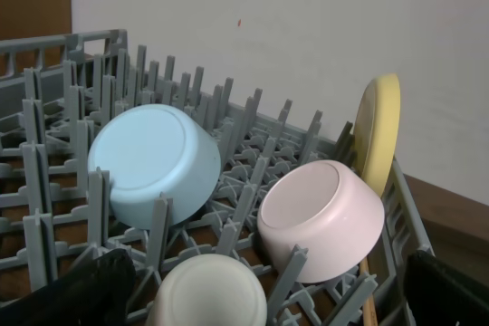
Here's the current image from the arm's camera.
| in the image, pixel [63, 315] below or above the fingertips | Below |
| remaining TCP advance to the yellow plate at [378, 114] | 22.9 cm |
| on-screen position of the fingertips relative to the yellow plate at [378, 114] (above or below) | Below |
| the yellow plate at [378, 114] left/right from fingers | Right 11.9 cm |
